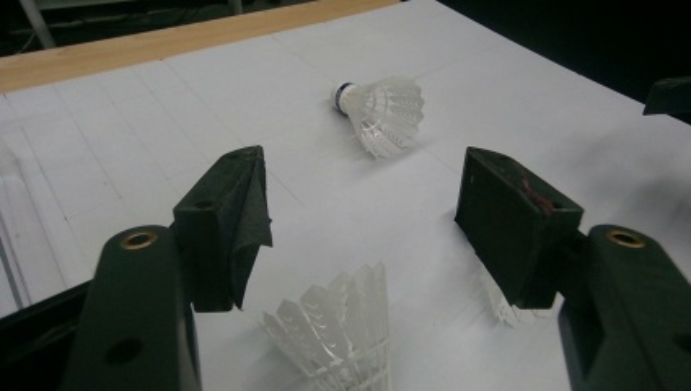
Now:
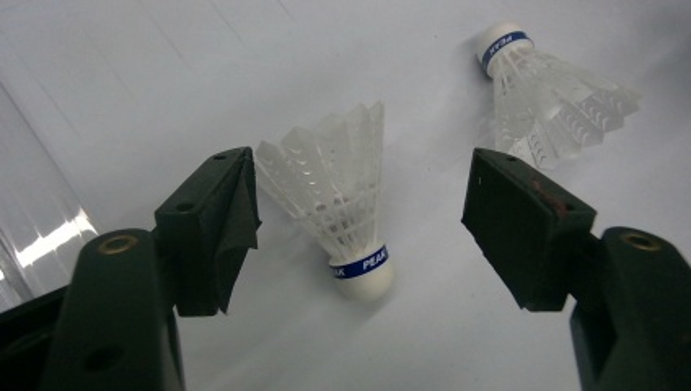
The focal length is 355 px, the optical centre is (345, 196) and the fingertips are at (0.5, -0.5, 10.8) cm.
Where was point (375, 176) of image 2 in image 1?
[384, 330]
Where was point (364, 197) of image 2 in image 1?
[376, 353]
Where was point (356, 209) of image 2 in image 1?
[369, 365]
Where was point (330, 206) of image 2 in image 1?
[345, 361]
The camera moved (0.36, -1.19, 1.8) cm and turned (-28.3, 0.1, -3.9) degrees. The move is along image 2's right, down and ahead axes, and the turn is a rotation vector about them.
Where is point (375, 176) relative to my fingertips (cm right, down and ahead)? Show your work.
In image 1: (384, 330)
Lens distortion: small
With the camera's turn undone = (384, 330) rotated by (28.3, -0.1, 3.9) degrees = (378, 151)
Disparity in y = 151 - 176 = -25 px
Pixels from centre = 151 - 196 = -45 px
Depth = (focal length * move down - pixels from centre * move ahead) / disparity = (355 * (-1.19) - (-45) * 1.8) / (-25) = (-422.45 - (-81)) / (-25) = -341.45 / (-25) = 13.7 cm
Right of the camera = (x - centre x) * depth / focal length = (375 - 345) * 13.7 / 355 = 1.2 cm
Down from the camera = (y - centre y) * depth / focal length = (176 - 196) * 13.7 / 355 = -0.8 cm
From the fingertips = (right, down, depth) - fingertips = (1.2, -0.8, 13.7) - (0.5, -0.5, 10.8) = (0.7, -0.3, 2.9) cm
Between the fingers? no
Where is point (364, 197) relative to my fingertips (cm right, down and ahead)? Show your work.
In image 1: (376, 353)
Lens distortion: small
With the camera's turn undone = (376, 353) rotated by (28.3, -0.1, 3.9) degrees = (369, 170)
Disparity in y = 170 - 197 = -27 px
Pixels from centre = 170 - 196 = -26 px
Depth = (focal length * move down - pixels from centre * move ahead) / disparity = (355 * (-1.19) - (-26) * 1.8) / (-27) = (-422.45 - (-46.8)) / (-27) = -375.65 / (-27) = 13.9 cm
Right of the camera = (x - centre x) * depth / focal length = (364 - 345) * 13.9 / 355 = 0.7 cm
Down from the camera = (y - centre y) * depth / focal length = (197 - 196) * 13.9 / 355 = 0.0 cm
From the fingertips = (right, down, depth) - fingertips = (0.7, 0.0, 13.9) - (0.5, -0.5, 10.8) = (0.2, 0.5, 3.1) cm
Between the fingers? no
